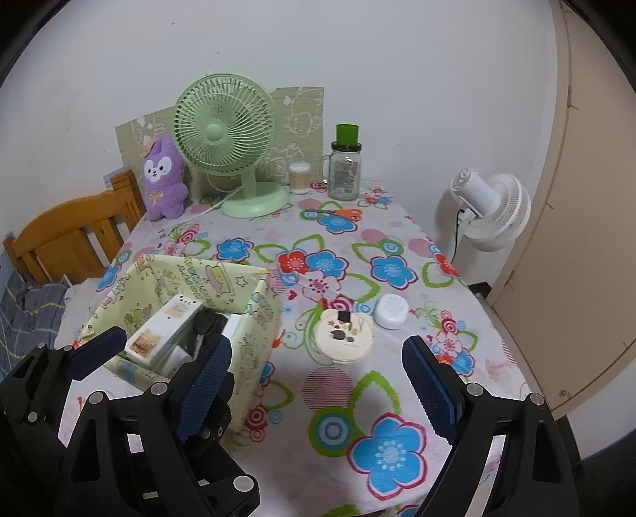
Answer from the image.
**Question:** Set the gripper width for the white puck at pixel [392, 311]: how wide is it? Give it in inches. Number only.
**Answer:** 1.8

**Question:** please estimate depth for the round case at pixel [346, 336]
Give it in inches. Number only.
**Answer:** 11.5

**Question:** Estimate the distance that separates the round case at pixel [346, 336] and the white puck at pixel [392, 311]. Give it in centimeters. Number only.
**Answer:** 6.9

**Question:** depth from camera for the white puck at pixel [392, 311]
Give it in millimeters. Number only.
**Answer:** 304

